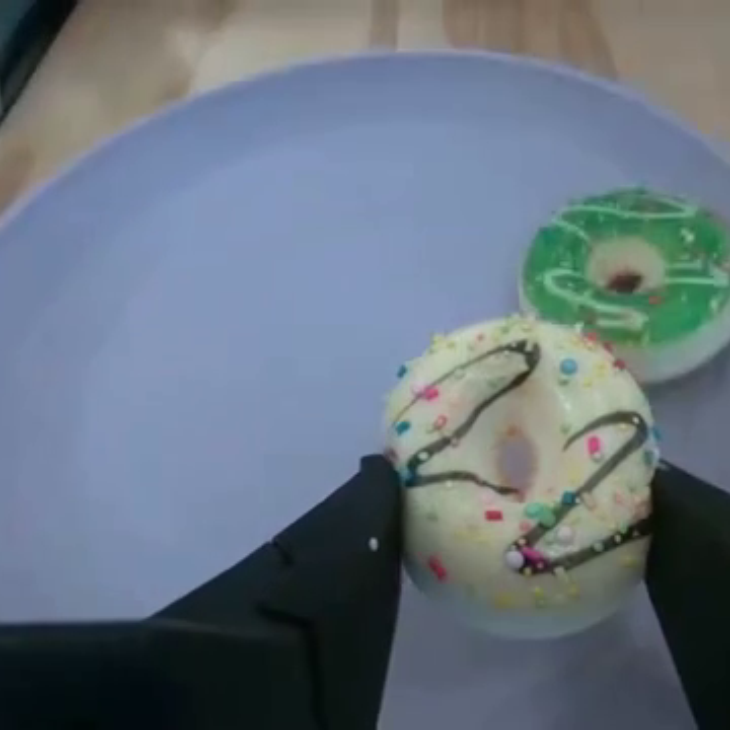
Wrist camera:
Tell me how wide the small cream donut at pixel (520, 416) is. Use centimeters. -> around 3.7 centimeters
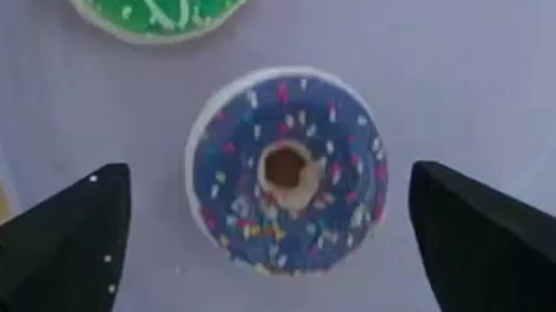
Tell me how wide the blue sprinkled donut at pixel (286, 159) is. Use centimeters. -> around 5.0 centimeters
